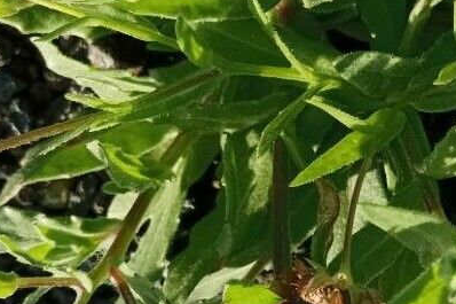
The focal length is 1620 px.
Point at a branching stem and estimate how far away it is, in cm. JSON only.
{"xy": [352, 217], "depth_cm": 29.7}
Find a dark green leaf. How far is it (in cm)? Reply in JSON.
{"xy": [354, 145], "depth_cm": 29.5}
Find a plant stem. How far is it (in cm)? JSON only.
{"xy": [114, 249], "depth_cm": 31.3}
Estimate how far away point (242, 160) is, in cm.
32.8
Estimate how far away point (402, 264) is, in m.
0.322
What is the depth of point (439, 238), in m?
0.283
